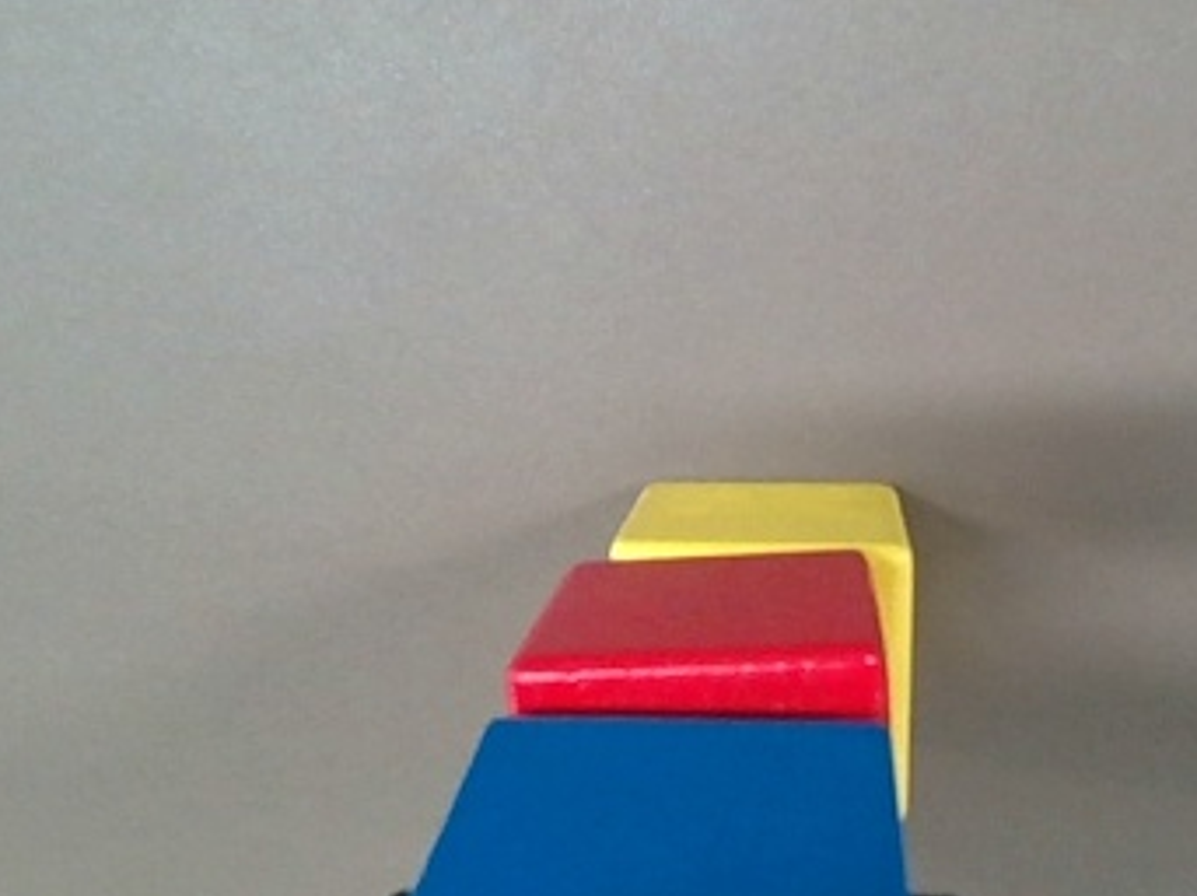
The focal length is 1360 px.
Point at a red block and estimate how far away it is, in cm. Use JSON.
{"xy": [719, 631], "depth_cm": 17.9}
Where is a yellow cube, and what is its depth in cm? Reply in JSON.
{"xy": [680, 523], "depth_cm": 23.4}
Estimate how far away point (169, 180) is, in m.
0.259
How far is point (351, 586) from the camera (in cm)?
27.5
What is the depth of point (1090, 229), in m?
0.255
